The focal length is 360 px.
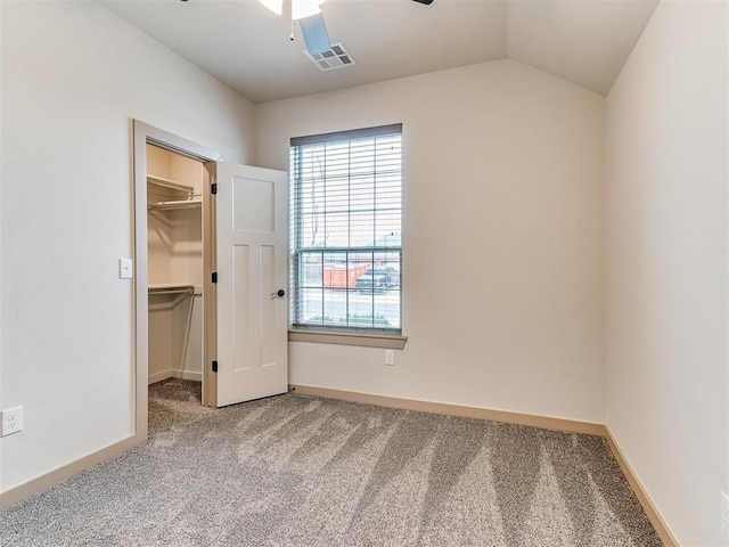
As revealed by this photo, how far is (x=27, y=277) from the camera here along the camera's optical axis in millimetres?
1824

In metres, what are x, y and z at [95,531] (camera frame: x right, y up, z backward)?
(-1.18, -1.13, -1.57)

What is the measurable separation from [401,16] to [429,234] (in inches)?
58.7

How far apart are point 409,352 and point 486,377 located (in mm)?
632

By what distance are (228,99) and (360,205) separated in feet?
5.02

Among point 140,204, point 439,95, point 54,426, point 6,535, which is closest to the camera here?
point 6,535

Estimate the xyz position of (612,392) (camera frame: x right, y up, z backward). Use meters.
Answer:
(1.62, -0.78, -2.34)

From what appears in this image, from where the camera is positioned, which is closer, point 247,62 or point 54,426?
point 54,426

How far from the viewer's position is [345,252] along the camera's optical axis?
10.7ft

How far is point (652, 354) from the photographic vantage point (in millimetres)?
1685

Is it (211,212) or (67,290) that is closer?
(67,290)

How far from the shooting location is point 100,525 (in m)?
1.60

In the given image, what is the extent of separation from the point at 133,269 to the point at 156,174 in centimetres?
181

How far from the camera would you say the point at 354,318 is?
323cm

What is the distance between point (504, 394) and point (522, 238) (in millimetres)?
1191

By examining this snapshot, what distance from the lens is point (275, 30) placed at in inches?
94.7

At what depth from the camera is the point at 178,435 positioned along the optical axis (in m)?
2.48

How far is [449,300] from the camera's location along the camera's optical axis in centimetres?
287

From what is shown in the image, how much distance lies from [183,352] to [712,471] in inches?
159

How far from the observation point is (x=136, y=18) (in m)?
2.30

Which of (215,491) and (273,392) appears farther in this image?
(273,392)

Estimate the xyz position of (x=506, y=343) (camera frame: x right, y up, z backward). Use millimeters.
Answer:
(1078, -532, -2721)

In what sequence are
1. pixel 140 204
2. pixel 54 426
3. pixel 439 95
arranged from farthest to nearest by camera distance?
pixel 439 95 → pixel 140 204 → pixel 54 426
